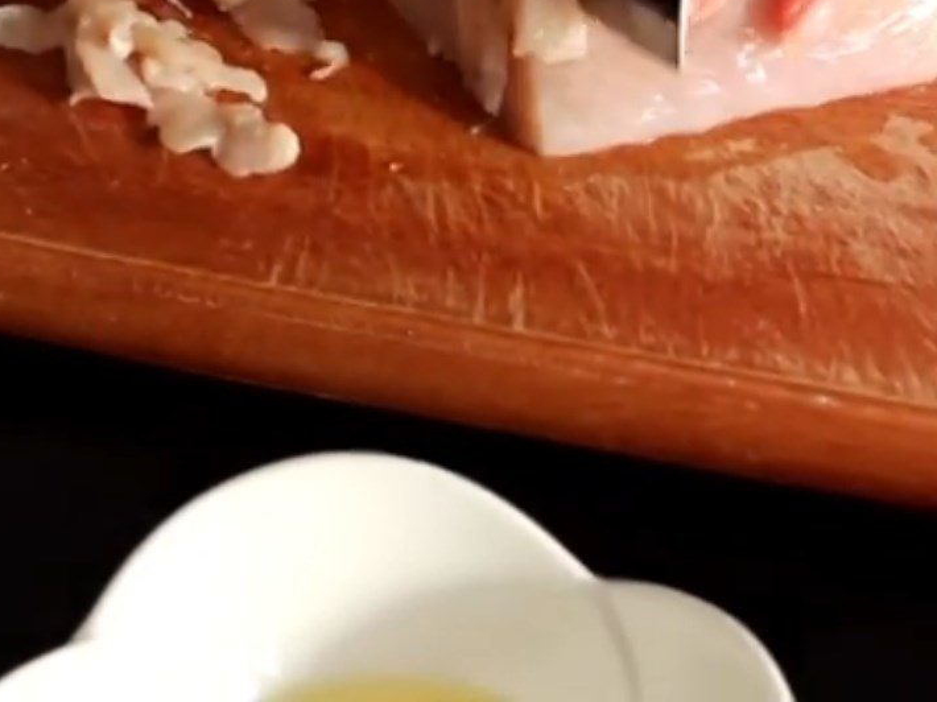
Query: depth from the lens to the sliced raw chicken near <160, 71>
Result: Roughly 58.3 cm from the viewpoint.
